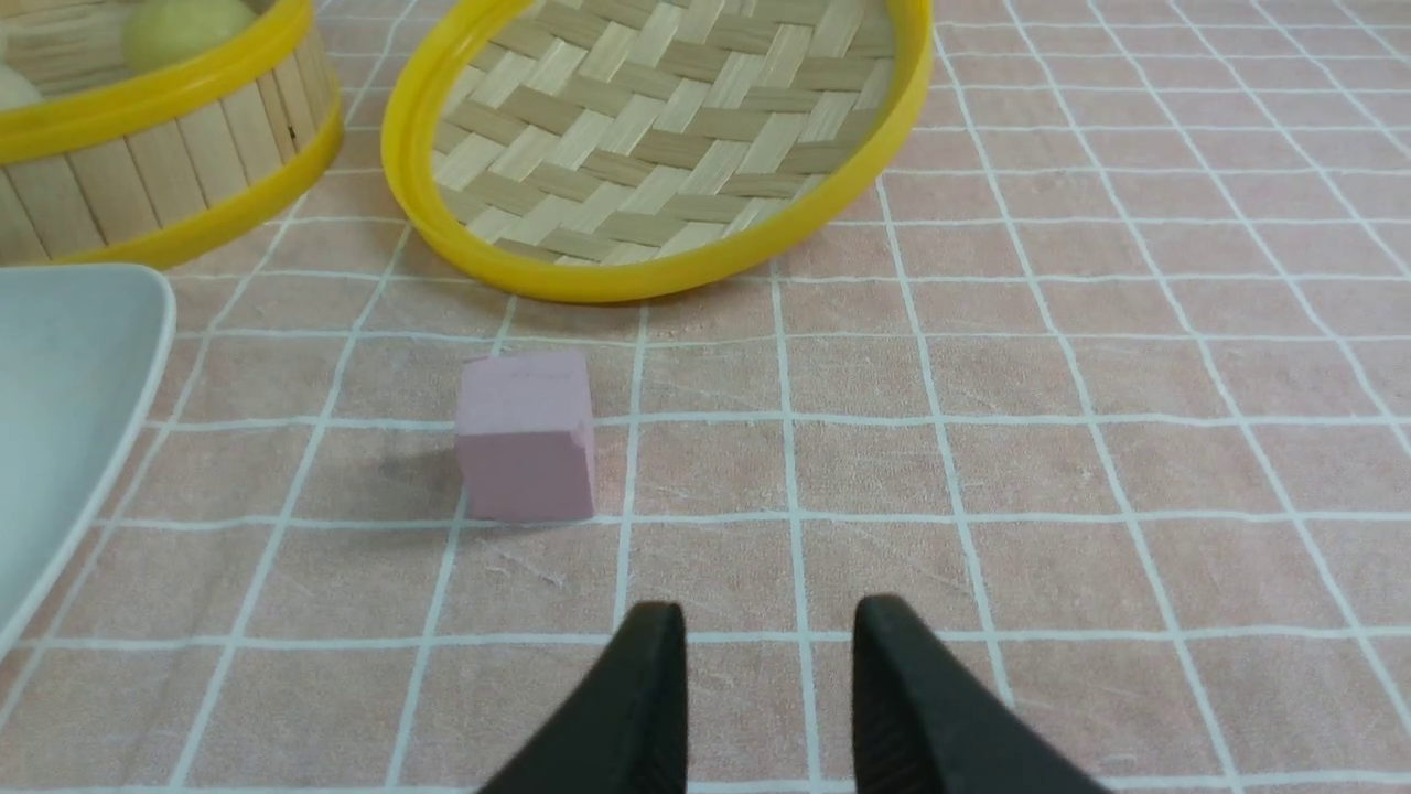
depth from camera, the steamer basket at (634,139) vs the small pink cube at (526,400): farther
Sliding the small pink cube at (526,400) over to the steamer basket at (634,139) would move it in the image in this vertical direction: up.
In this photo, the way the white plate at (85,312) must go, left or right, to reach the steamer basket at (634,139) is right.
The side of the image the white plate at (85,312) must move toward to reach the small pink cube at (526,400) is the right.
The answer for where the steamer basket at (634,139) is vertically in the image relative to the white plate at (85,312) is up.
